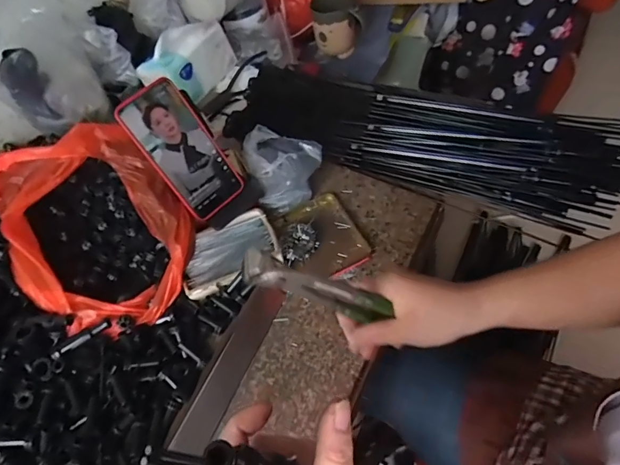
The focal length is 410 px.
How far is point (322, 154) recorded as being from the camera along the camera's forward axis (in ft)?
1.940

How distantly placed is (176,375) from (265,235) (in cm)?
19.7

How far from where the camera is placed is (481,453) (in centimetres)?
51.7

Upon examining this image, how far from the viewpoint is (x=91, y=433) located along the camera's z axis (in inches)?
16.38

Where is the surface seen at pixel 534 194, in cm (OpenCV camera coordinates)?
(26.8, -4.5, 50.9)

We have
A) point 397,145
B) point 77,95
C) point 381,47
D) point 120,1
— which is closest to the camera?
point 397,145

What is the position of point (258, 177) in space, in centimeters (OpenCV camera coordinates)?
(-7.2, -7.6, 57.3)

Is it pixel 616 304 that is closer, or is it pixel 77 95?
pixel 616 304

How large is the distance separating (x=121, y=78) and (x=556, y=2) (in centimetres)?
108.8

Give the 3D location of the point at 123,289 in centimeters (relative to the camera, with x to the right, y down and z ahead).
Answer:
(-23.2, 7.1, 49.9)

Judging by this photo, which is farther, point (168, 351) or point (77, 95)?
point (77, 95)

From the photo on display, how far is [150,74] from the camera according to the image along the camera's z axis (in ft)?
2.211

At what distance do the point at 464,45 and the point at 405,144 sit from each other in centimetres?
84.1

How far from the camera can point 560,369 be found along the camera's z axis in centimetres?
56.4

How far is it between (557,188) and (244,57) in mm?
543

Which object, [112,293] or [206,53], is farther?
[206,53]

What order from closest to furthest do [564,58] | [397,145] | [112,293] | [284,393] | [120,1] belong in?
1. [284,393]
2. [112,293]
3. [397,145]
4. [120,1]
5. [564,58]

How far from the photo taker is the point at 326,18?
795 millimetres

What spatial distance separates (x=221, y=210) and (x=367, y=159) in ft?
0.697

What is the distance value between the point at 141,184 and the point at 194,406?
0.886 ft

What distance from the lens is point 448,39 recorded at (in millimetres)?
1208

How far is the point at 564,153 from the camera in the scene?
490 millimetres

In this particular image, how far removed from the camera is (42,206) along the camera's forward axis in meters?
0.521
